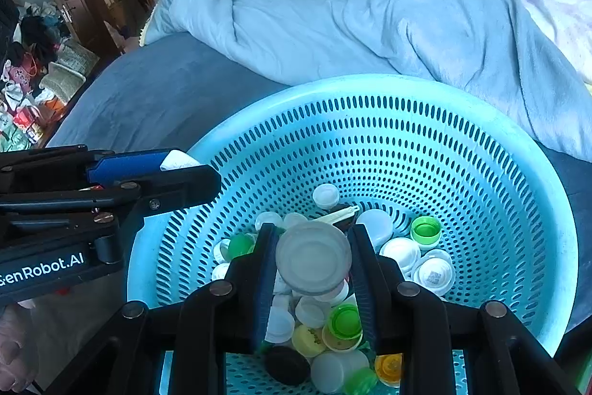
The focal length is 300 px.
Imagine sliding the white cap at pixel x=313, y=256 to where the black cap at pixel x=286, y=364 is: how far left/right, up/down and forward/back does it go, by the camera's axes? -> left: 2.0 cm; down: 13.1 cm; forward: 8.7 cm
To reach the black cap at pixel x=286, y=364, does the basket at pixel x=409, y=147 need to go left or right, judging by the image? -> left
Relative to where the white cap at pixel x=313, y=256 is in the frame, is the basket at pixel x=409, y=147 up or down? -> up
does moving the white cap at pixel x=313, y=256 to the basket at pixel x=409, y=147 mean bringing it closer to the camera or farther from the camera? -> farther
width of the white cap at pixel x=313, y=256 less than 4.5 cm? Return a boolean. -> true
